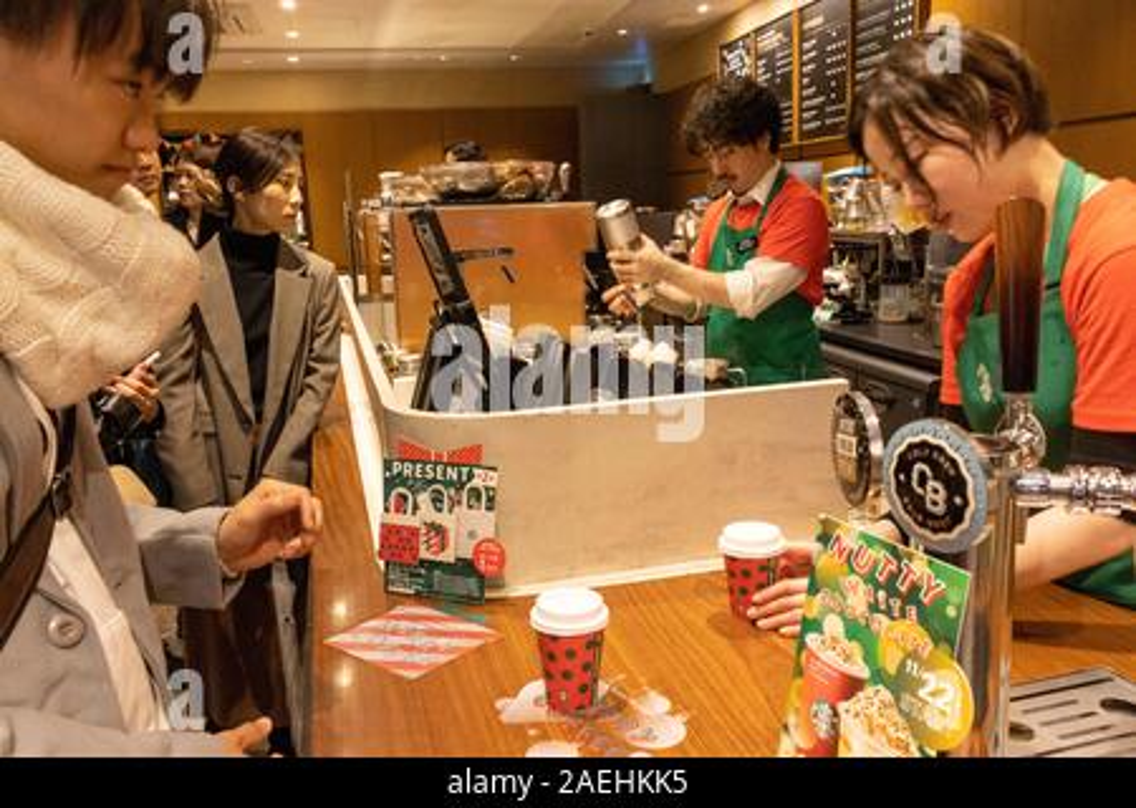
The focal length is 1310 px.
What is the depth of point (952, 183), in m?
1.70
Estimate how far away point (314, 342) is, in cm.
287.1
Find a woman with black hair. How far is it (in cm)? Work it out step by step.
Position in the image: (251, 412)
Opposite edges: (241, 720), (256, 130)
Apparent size = sqrt((256 - 241)^2 + (720 - 130)^2) = 590 px
Actual size: about 125.2 cm
Distance = focal length * actual size / apparent size = 1310 * 125.2 / 590 = 278.0 cm
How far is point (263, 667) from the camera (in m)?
2.77
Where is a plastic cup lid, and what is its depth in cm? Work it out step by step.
Position in the image: (569, 612)
Opposite edges: (528, 614), (607, 609)
Apparent size = sqrt((607 - 528)^2 + (614 - 609)^2) = 79 px
Actual size: about 8.6 cm
Distance = focal length * actual size / apparent size = 1310 * 8.6 / 79 = 142.6 cm
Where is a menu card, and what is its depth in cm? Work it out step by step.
Position in the image: (877, 652)
Opposite edges: (872, 756), (882, 539)
Apparent size = sqrt((882 - 872)^2 + (756 - 539)^2) = 217 px
Actual size: about 20.4 cm
Distance = focal length * actual size / apparent size = 1310 * 20.4 / 217 = 123.2 cm
